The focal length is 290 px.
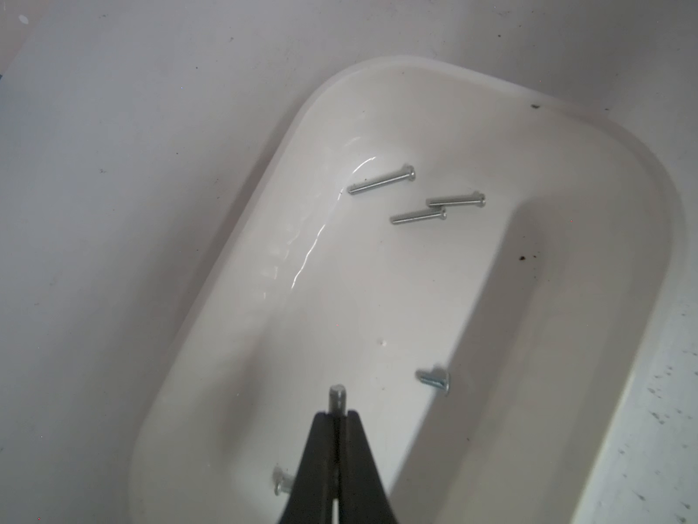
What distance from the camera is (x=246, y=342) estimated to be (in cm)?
19.4

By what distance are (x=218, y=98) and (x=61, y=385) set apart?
9.49 inches

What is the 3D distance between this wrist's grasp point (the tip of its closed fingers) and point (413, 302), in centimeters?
10.1

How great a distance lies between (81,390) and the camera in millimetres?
210

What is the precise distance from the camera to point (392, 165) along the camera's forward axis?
0.20m

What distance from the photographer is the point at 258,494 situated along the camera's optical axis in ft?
0.58

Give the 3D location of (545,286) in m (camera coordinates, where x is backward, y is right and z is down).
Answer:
(-0.176, 0.114, 0.013)

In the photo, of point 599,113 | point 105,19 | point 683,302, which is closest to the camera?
point 683,302

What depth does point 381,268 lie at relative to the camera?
0.622ft

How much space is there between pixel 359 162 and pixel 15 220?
30.8cm

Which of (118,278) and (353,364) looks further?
(118,278)

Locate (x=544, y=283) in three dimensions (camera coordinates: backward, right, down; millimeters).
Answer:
(-177, 114, 12)

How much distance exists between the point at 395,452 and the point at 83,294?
255mm

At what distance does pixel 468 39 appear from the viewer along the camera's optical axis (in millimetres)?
210

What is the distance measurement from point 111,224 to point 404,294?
0.24 meters

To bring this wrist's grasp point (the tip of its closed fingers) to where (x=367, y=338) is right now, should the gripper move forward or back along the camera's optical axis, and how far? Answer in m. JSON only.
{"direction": "forward", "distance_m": 0.088}

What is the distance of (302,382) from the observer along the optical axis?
185 millimetres

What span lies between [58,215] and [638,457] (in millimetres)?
427

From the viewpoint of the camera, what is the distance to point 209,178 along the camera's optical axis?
224mm

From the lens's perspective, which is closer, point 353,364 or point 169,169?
point 353,364

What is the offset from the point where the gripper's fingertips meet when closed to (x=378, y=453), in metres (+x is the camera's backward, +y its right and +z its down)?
(-0.077, 0.020, 0.055)

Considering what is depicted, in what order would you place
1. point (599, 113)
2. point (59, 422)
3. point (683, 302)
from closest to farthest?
point (683, 302)
point (599, 113)
point (59, 422)

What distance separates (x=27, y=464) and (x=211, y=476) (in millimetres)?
154

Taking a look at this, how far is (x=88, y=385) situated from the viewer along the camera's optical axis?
210mm

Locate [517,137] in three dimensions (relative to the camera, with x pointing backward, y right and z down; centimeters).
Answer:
(-14.3, 8.0, -5.6)

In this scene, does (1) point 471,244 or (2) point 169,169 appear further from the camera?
(2) point 169,169

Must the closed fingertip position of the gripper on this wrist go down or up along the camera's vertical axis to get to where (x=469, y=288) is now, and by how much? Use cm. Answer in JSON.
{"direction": "up", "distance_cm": 3.4}
